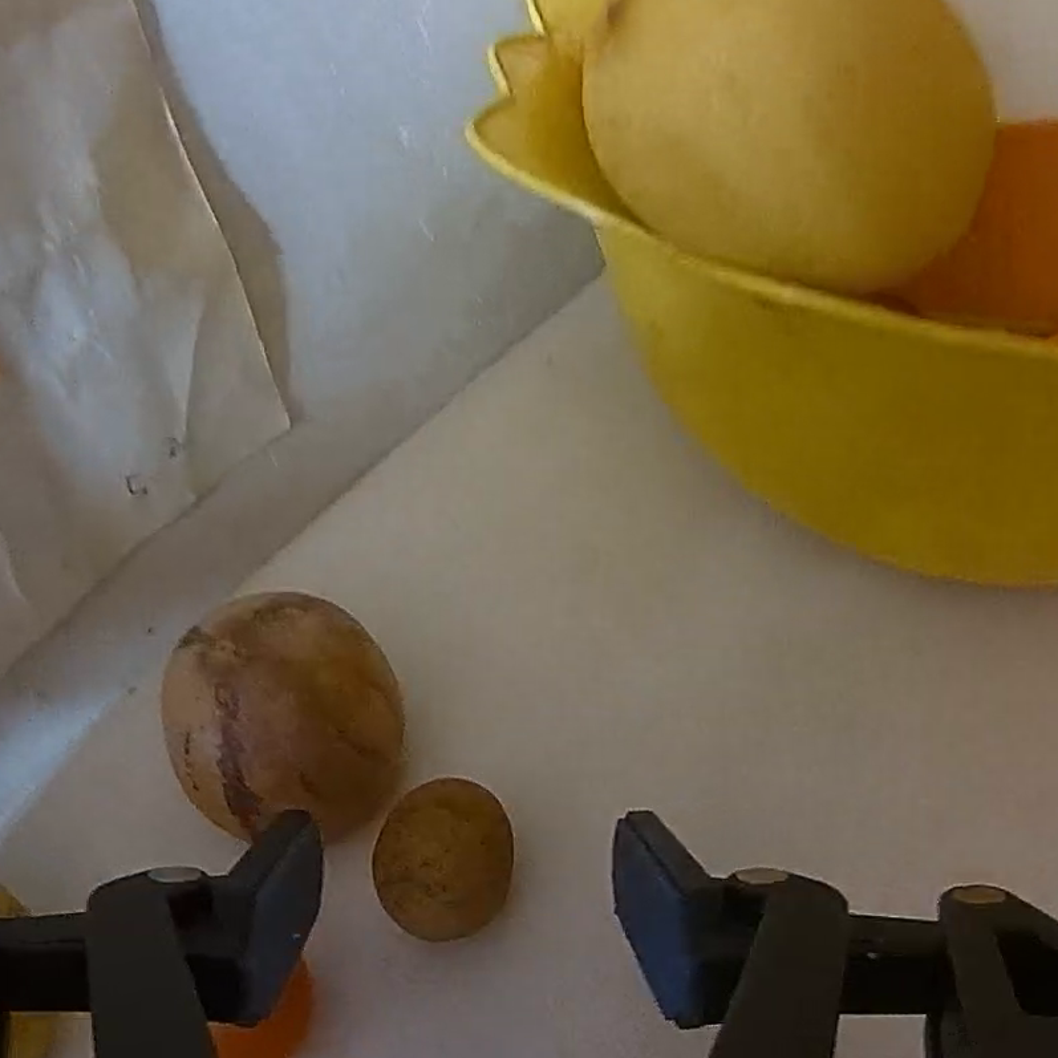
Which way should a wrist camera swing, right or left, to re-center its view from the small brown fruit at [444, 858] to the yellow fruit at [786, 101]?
right
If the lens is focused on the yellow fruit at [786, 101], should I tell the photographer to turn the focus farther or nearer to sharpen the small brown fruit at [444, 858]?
farther
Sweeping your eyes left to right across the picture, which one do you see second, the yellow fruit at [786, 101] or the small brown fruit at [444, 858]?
the yellow fruit
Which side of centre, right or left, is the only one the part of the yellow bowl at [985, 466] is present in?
right
